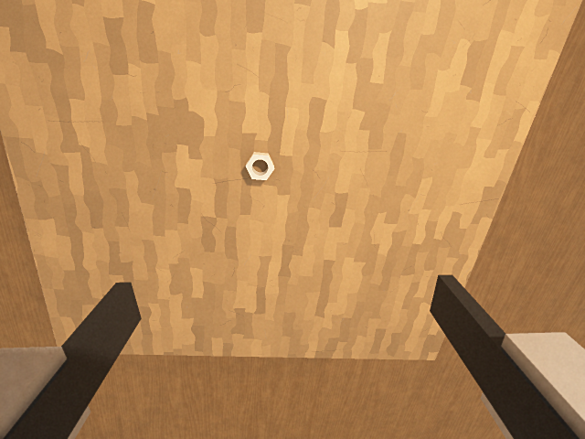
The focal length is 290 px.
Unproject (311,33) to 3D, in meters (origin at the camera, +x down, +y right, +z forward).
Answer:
(-0.170, 0.017, 0.266)

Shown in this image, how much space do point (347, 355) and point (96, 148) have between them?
0.413 m

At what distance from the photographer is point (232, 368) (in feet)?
4.666

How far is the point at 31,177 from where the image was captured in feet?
0.974

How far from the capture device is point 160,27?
0.839 ft

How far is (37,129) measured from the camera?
28.0 cm

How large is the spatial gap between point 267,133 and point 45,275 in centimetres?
30.9

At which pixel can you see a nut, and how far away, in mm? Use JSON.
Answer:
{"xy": [256, 174], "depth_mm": 301}

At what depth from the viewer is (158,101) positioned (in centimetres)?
27.9

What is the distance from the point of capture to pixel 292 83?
28.1 cm

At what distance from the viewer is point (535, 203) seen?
3.912 feet

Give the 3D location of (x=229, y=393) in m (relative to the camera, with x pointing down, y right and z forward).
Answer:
(0.893, -0.321, 1.491)

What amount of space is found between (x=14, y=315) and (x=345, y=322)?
4.897 ft

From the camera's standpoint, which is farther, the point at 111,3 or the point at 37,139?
the point at 37,139

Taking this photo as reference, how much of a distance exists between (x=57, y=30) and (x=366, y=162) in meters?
0.309

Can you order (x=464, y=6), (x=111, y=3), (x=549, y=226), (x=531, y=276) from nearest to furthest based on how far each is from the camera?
1. (x=111, y=3)
2. (x=464, y=6)
3. (x=549, y=226)
4. (x=531, y=276)

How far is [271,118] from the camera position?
29.2cm

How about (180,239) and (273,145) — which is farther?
(180,239)
